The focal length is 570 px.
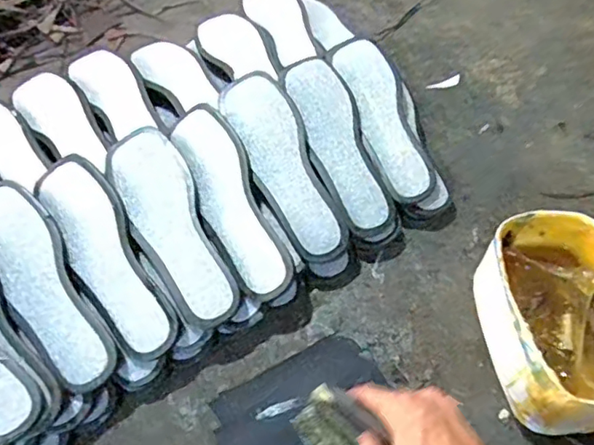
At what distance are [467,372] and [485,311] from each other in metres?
0.068

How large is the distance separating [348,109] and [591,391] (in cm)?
40.1

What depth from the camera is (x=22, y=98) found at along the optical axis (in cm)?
74.1

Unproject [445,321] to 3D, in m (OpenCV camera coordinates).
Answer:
(0.166, 0.110, 0.621)

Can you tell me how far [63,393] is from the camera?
0.546 meters

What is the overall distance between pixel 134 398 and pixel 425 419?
0.313m

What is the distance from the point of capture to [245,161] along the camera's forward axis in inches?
25.17

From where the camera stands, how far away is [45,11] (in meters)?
0.909

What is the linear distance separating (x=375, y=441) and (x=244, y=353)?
0.661 ft

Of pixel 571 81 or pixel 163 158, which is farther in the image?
pixel 571 81

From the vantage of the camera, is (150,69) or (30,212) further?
(150,69)

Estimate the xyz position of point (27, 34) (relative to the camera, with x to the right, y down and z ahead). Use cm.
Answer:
(-41.4, -28.9, 89.8)

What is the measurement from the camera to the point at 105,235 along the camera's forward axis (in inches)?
24.00

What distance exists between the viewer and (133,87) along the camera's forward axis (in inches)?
29.08

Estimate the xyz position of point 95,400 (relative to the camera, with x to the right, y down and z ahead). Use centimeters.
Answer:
(-20.3, 18.0, 57.5)

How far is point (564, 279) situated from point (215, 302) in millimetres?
360

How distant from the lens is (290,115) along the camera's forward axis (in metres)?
0.662

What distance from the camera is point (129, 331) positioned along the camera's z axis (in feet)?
1.896

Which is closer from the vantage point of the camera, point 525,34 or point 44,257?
point 44,257

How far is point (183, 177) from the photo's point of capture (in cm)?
63.5

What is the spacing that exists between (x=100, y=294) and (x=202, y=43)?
1.309ft
